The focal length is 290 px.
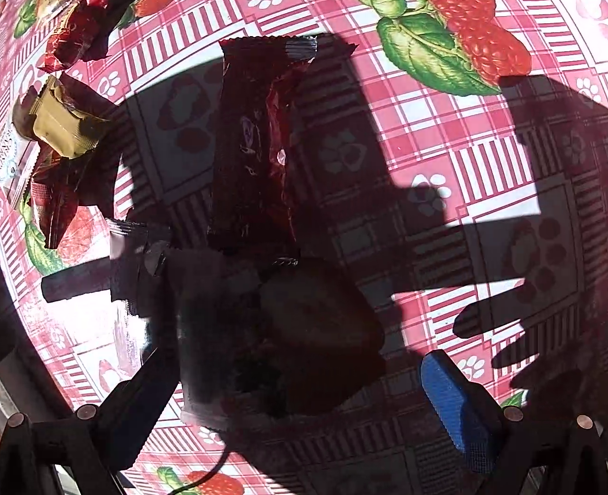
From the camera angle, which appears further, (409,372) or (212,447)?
(212,447)

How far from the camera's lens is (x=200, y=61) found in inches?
4.42

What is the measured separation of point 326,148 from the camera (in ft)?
0.378

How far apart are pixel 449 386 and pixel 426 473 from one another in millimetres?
121

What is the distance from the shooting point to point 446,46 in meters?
0.097

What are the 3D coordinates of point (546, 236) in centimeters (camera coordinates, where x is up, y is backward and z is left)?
(0.7, -10.6, -11.8)

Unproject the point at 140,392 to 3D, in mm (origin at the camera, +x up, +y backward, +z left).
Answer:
(-43, -71, 50)

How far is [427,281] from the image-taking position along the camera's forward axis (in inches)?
4.71

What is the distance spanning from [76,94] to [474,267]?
232 millimetres

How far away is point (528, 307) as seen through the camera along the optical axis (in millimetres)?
115

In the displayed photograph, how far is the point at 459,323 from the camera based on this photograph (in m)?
0.121

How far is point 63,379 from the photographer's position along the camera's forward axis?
6.41 inches

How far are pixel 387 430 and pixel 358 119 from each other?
155 millimetres

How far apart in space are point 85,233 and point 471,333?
0.699 feet

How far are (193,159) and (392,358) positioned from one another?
130 mm

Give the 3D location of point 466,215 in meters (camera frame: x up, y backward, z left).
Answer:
(0.015, -0.113, -0.070)

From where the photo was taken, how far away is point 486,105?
10.2 centimetres

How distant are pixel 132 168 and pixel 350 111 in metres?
0.106

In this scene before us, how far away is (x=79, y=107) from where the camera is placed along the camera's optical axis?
0.394ft

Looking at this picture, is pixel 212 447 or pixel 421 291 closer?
pixel 421 291

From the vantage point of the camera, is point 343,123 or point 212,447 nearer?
point 343,123
